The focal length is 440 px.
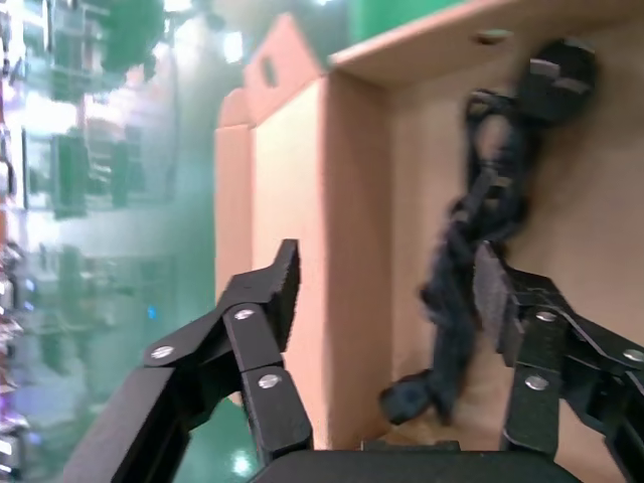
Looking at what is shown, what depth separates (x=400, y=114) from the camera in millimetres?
269

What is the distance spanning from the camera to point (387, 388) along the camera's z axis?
0.283 m

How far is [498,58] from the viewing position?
0.216 m

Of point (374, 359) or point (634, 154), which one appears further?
point (374, 359)

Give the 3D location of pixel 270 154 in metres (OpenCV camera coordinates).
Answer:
(-0.041, -0.070, 0.359)

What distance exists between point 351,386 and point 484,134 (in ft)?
0.568

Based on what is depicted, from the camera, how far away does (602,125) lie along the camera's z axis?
0.592 ft

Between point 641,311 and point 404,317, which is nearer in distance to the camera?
point 641,311

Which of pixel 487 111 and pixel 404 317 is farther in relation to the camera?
pixel 404 317

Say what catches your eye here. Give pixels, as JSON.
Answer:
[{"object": "power cord", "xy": [486, 206]}]

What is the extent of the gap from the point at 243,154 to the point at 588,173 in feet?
0.965

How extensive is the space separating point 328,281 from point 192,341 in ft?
0.540

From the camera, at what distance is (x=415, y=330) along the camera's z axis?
0.269m

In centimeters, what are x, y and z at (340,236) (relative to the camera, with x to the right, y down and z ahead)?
(1.2, -0.3, 27.2)

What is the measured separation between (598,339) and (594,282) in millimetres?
98

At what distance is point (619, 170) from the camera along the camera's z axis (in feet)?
0.578

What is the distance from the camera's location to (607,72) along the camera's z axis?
17.8cm

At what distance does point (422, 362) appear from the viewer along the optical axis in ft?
0.872
